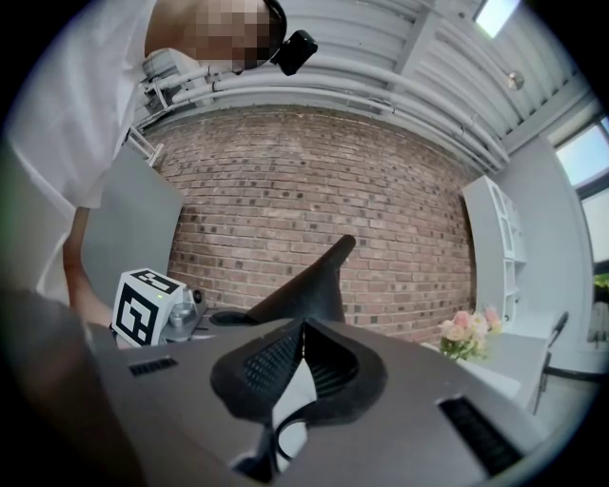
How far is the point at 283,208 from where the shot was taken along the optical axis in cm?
77.2

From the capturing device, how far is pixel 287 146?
877 mm

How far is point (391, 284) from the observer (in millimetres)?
720

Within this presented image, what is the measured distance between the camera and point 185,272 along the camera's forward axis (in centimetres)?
65.9

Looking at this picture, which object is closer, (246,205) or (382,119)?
(246,205)

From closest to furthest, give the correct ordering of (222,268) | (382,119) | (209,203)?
1. (222,268)
2. (209,203)
3. (382,119)

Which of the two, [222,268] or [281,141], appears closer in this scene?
[222,268]

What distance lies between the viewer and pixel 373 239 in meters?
0.77

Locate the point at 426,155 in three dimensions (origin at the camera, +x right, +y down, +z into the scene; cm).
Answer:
(115.8, -82.5, 101.1)

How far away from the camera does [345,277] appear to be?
715 mm

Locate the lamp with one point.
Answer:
(307, 282)

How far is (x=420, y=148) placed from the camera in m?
1.02

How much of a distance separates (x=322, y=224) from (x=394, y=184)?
0.62 m

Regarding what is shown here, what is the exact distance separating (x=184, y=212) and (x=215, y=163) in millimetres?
395

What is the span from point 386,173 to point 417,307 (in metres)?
0.91

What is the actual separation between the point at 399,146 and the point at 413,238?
850 mm

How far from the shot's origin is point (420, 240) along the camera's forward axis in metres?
0.80

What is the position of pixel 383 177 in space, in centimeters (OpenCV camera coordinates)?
(53.4, -44.5, 87.9)
